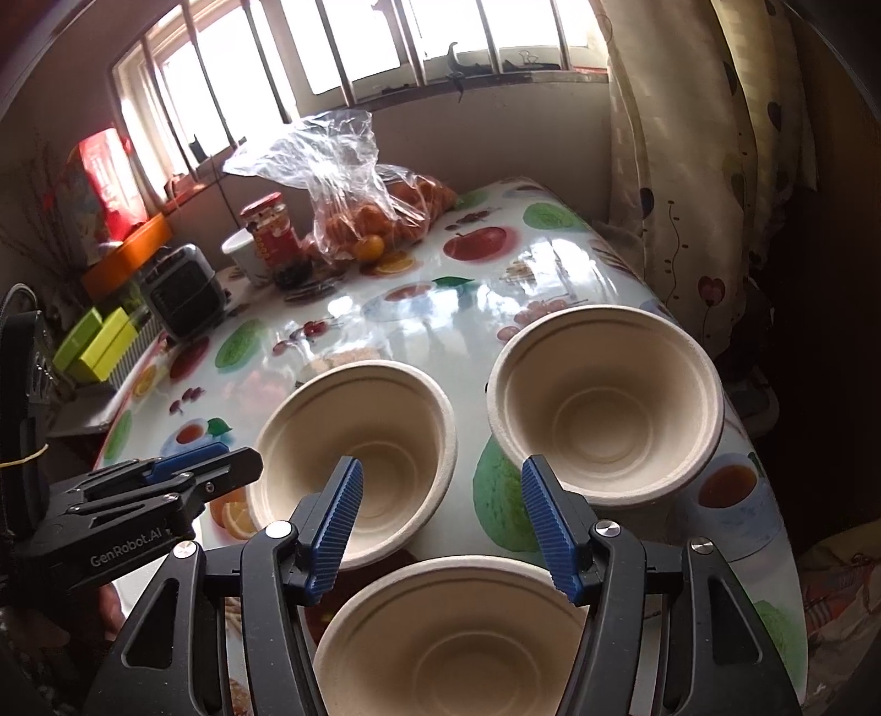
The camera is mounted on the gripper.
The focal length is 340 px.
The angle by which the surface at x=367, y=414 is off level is 57 degrees.
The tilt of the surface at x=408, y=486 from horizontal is 11 degrees.
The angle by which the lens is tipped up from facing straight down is 47 degrees.
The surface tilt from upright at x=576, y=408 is 80 degrees.
